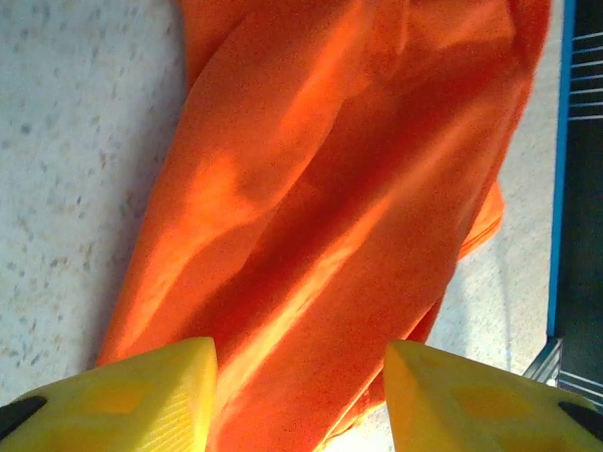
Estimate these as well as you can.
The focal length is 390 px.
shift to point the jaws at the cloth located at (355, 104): right: 3.2 centimetres, up: 2.7 centimetres
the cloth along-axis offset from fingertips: 17.1 centimetres
